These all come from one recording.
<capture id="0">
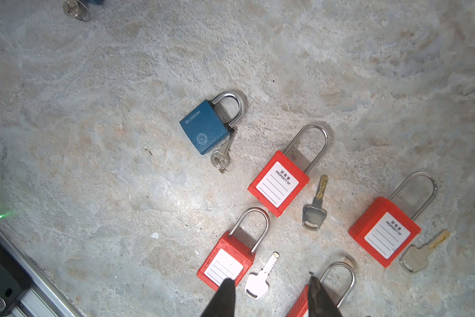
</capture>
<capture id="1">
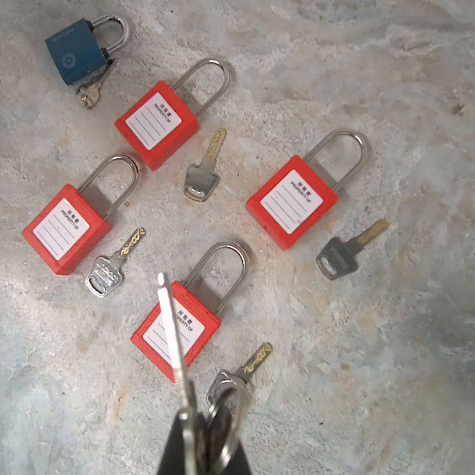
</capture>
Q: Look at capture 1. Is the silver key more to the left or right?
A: left
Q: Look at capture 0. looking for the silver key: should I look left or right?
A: right
